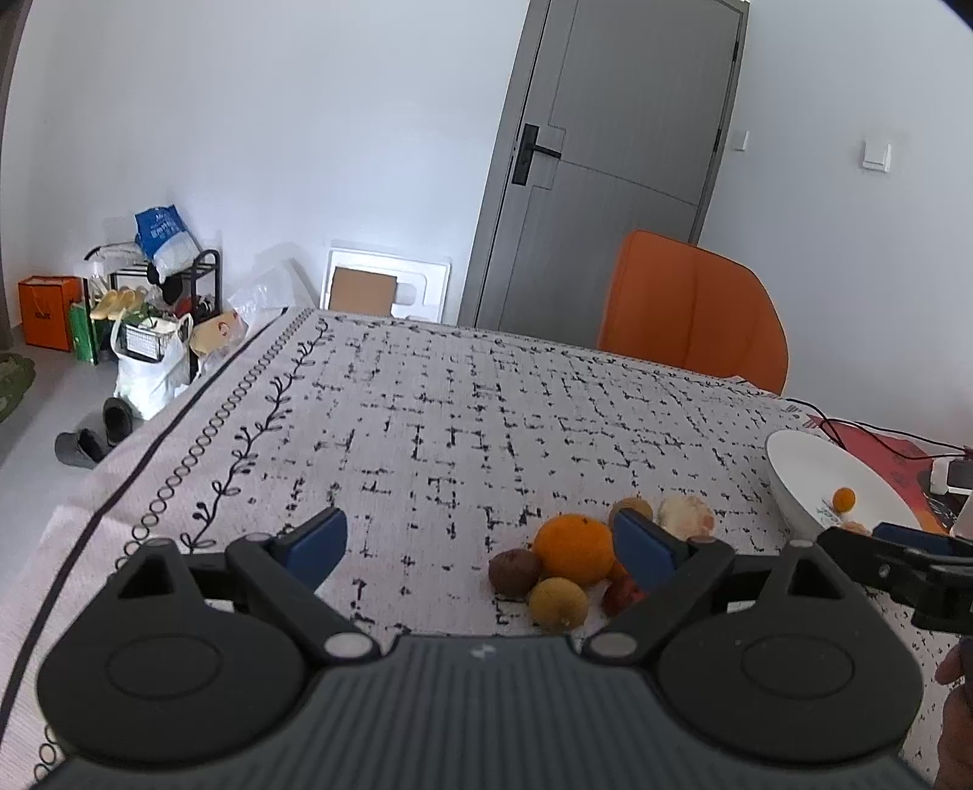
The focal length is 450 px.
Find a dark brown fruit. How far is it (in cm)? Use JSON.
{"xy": [515, 572], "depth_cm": 20.4}
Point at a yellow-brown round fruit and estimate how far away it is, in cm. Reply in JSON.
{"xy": [559, 604], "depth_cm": 18.9}
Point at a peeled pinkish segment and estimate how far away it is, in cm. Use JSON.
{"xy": [684, 516], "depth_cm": 26.8}
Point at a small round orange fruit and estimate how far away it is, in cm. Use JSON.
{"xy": [843, 500], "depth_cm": 31.5}
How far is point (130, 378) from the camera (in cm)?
124.8
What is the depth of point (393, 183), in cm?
147.9
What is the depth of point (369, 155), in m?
1.420
